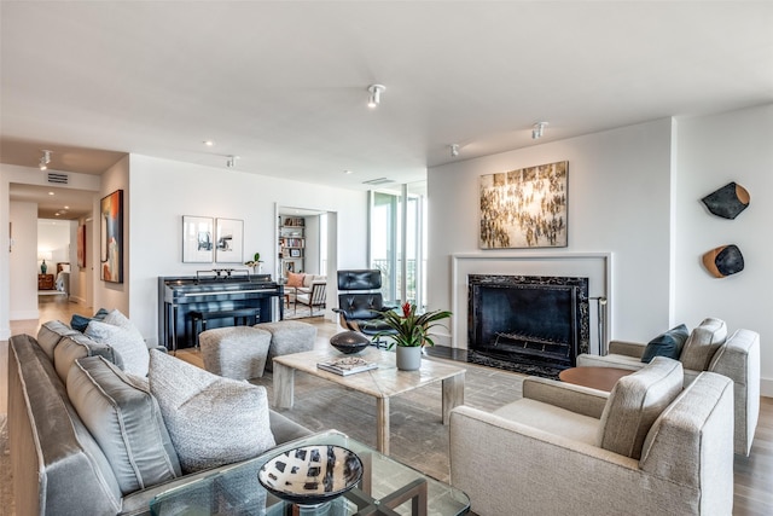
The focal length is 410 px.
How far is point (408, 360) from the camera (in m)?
2.91
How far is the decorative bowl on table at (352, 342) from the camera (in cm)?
333.6
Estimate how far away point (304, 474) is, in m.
1.18
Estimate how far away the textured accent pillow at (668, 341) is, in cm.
278.3
